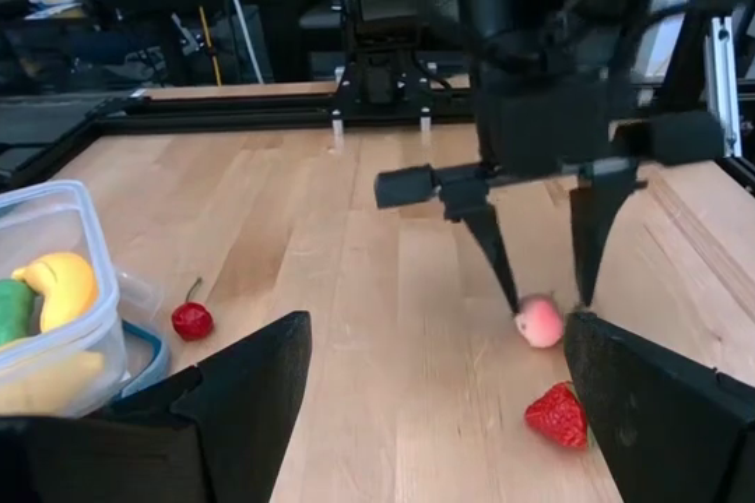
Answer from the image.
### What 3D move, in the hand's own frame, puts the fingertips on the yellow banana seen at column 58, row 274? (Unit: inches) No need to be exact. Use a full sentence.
The fingertips will meet the yellow banana seen at column 58, row 274 after a gripper-frame move of 9 inches to the left, 2 inches down and 7 inches forward.

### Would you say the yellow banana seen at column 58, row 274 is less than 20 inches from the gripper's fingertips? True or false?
true

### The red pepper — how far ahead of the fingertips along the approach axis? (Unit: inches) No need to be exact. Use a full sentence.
Only counting the approach direction, the red pepper is forward of the fingertip plane by 7 inches.

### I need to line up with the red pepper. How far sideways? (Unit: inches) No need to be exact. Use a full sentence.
The left/right gap between the gripper fingers and the red pepper measures 6 inches to the left.

